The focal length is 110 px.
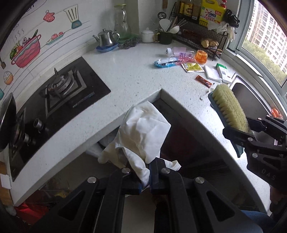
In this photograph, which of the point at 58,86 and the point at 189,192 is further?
the point at 58,86

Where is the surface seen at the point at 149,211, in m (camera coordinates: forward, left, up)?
(0.750, -0.040, -0.837)

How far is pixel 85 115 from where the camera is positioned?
0.992 ft

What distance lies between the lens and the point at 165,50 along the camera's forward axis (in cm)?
48.8

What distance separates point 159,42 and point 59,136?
2.235 ft

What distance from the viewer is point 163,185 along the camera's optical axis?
6.8cm

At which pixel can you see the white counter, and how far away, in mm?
(125,77), 378 mm

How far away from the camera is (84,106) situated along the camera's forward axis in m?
0.314

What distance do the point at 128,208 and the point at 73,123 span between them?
3.105 ft

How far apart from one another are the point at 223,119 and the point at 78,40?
0.757m

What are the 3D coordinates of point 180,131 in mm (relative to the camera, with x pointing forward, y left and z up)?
(456, -151, -48)

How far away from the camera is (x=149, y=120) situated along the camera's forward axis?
0.116 metres

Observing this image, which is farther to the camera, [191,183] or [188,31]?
[188,31]

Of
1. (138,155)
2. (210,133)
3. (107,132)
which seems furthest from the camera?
(107,132)

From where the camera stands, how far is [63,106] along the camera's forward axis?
31.4 cm

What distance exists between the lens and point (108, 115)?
0.997 ft

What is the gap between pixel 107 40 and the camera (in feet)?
1.483

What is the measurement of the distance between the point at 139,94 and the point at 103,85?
14.1cm

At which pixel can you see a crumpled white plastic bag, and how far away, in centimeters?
[143,133], 10.6 centimeters
